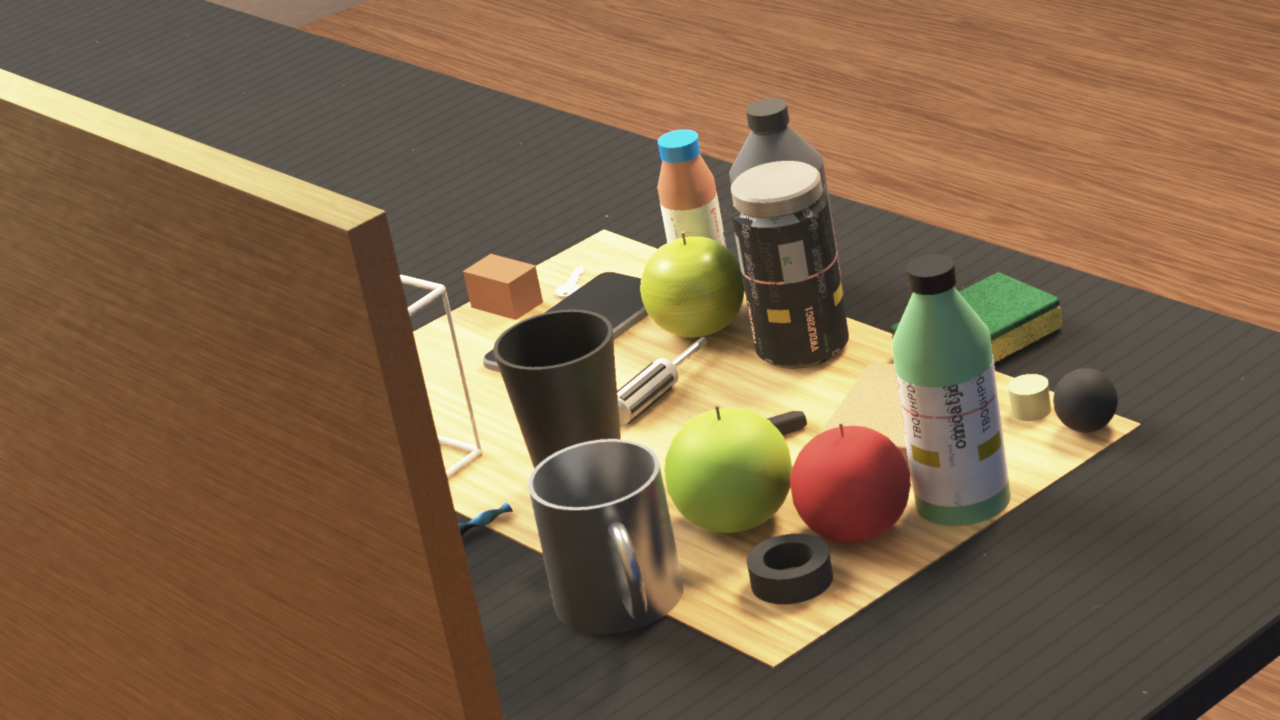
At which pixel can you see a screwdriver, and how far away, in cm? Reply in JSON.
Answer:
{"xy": [651, 384], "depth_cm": 214.9}

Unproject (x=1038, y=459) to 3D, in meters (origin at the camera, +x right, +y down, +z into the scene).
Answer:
(0.263, 0.066, 2.006)

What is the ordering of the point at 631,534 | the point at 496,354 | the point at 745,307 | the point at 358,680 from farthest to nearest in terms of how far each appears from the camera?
the point at 745,307 → the point at 496,354 → the point at 631,534 → the point at 358,680

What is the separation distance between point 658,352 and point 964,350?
0.383 m

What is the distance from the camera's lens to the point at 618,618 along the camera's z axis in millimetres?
1905

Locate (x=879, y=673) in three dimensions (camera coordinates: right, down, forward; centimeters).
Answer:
(14.4, 18.9, 182.6)

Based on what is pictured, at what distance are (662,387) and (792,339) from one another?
0.098 meters

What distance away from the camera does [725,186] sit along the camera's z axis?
2.462 m

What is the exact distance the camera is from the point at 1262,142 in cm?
385.1

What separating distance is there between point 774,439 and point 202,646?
519mm

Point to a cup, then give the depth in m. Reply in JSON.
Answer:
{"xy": [560, 379], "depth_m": 1.994}

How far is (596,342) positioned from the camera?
205.3 centimetres

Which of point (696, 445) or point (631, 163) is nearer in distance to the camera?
point (696, 445)

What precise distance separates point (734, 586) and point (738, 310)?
34.5 cm

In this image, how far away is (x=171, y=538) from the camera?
153.1 cm

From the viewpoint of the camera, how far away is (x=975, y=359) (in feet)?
6.236

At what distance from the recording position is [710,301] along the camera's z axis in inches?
86.53

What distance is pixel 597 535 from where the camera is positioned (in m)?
1.876
